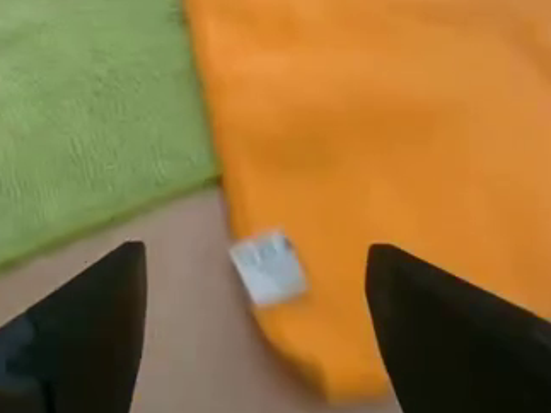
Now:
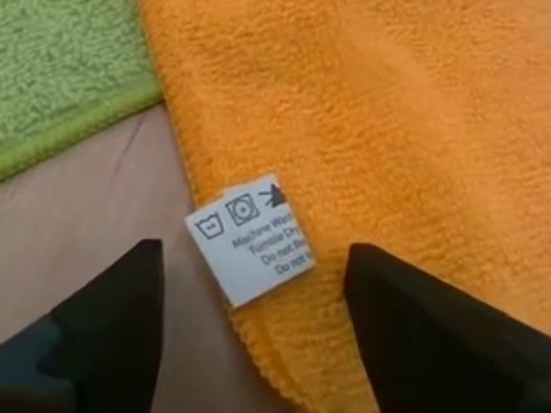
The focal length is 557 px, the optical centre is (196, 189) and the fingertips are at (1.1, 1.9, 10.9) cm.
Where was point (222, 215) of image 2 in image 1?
[253, 250]
